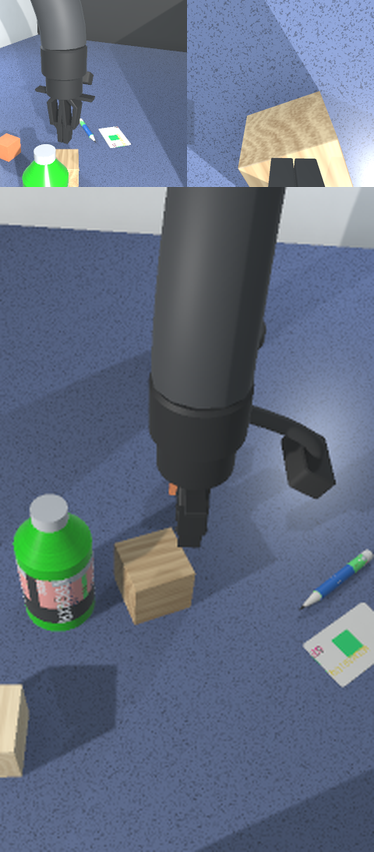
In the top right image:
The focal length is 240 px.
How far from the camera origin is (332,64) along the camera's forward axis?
17.0cm

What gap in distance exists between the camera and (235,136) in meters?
0.20

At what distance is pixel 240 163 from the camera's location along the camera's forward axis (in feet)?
0.45

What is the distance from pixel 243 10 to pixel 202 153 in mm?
122

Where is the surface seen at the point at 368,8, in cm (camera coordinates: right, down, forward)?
(5.4, -5.2, 15.4)

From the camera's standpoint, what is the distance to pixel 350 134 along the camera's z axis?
19.7 centimetres

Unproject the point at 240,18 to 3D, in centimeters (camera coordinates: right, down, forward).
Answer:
(-2.5, -4.7, 15.4)

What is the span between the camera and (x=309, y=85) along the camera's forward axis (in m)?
0.18

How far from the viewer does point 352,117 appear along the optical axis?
0.622 ft

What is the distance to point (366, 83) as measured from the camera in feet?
0.58

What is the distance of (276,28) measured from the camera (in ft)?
0.52

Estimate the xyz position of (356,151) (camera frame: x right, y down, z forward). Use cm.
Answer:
(6.5, 4.9, 20.5)

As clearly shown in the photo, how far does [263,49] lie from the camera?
16.4 centimetres
